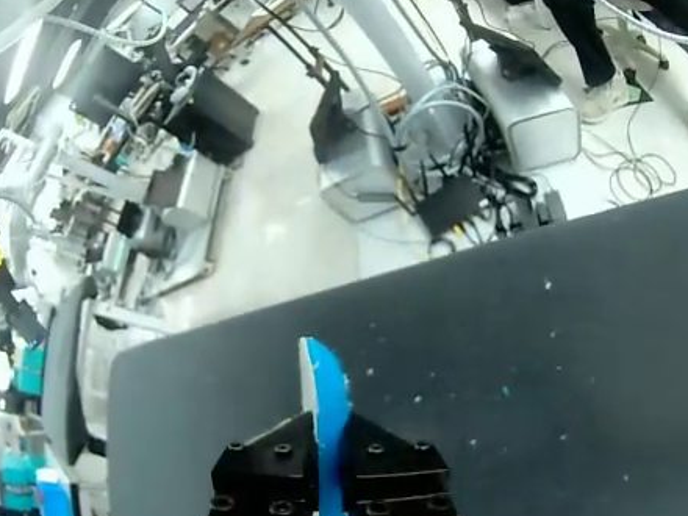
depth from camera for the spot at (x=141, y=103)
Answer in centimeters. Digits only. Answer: 166.0
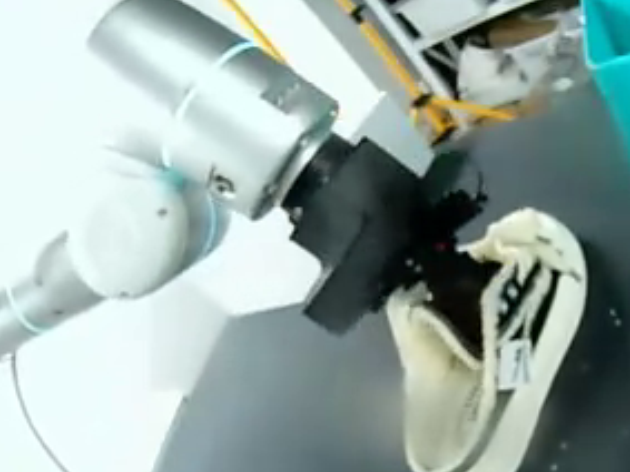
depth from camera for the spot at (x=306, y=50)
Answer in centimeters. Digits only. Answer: 237.4
